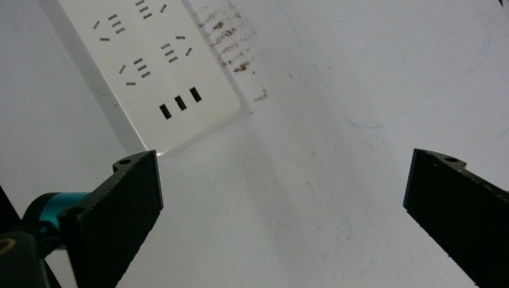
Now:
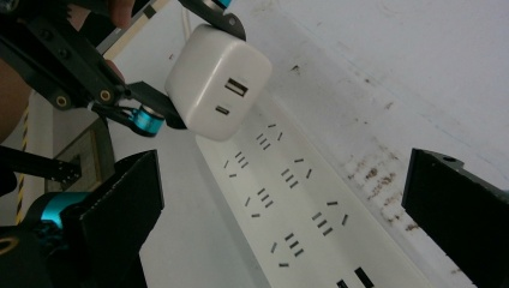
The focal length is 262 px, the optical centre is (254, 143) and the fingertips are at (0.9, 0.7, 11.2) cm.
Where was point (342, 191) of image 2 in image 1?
[191, 29]
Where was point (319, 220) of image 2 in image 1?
[167, 49]
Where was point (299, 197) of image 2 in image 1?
[151, 28]
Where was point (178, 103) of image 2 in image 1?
out of view
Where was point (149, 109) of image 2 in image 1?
out of view
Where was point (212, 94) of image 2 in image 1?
out of view
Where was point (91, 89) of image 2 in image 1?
out of view
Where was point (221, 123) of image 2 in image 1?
out of view
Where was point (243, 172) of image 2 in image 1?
out of view
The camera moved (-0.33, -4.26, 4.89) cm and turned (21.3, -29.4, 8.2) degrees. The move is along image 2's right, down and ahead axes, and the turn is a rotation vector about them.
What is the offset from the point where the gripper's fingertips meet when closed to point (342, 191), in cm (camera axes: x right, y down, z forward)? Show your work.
Match in image 1: (191, 29)
Lens distortion: small
With the camera's turn undone = (191, 29) rotated by (-21.3, 29.4, -8.2) degrees = (321, 134)
Shift in y = 134 − 191 = -57 px
Pixels from centre = 134 − 143 = -9 px
Depth = (focal length × move down − pixels from centre × move ahead) ÷ shift = (262 × (-4.26) − (-9) × 4.89) ÷ (-57) = (-1116.12 − (-44.01)) ÷ (-57) = -1072.11 ÷ (-57) = 18.8 cm
Right of the camera = (x − centre x) × depth ÷ focal length = (342 − 254) × 18.8 ÷ 262 = 6.3 cm
Down from the camera = (y − centre y) × depth ÷ focal length = (191 − 143) × 18.8 ÷ 262 = 3.4 cm
Offset = (right, down, depth) − fingertips = (6.3, 3.4, 18.8) − (0.9, 0.7, 11.2) = (5.4, 2.7, 7.6) cm
Between the fingers? no
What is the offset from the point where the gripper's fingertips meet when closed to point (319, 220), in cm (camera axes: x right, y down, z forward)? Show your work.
Match in image 1: (167, 49)
Lens distortion: small
With the camera's turn undone = (167, 49) rotated by (-21.3, 29.4, -8.2) degrees = (302, 156)
Shift in y = 156 − 220 = -64 px
Pixels from centre = 156 − 143 = 13 px
Depth = (focal length × move down − pixels from centre × move ahead) ÷ shift = (262 × (-4.26) − 13 × 4.89) ÷ (-64) = (-1116.12 − 63.57) ÷ (-64) = -1179.69 ÷ (-64) = 18.4 cm
Right of the camera = (x − centre x) × depth ÷ focal length = (319 − 254) × 18.4 ÷ 262 = 4.6 cm
Down from the camera = (y − centre y) × depth ÷ focal length = (220 − 143) × 18.4 ÷ 262 = 5.4 cm
Offset = (right, down, depth) − fingertips = (4.6, 5.4, 18.4) − (0.9, 0.7, 11.2) = (3.7, 4.7, 7.2) cm
Between the fingers? no
